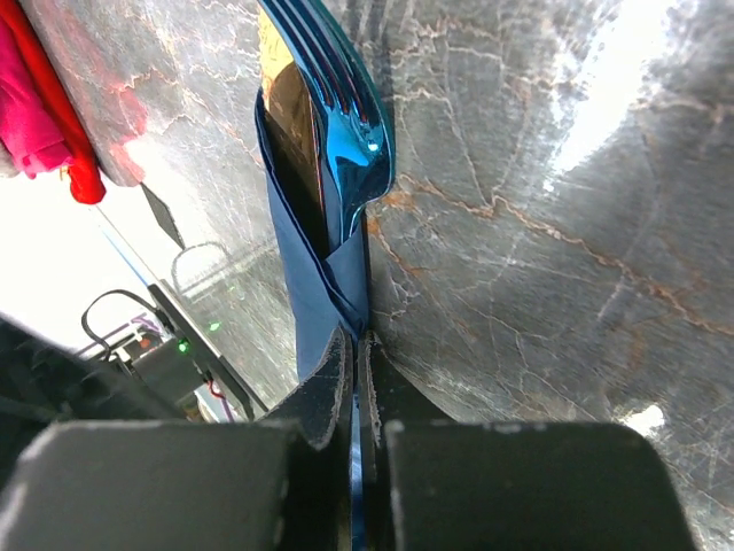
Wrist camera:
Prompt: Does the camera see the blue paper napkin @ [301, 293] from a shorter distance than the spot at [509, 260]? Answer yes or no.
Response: no

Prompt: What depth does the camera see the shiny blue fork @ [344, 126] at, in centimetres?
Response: 9.4 cm

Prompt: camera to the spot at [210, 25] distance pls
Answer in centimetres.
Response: 12.1 cm

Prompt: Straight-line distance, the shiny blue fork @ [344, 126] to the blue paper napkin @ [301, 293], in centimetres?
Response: 6.9 cm

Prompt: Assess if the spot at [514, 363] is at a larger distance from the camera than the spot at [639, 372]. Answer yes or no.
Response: yes

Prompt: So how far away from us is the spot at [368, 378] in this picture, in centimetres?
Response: 10.1 cm

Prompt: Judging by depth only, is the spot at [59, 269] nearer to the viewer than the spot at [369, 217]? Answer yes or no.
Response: no

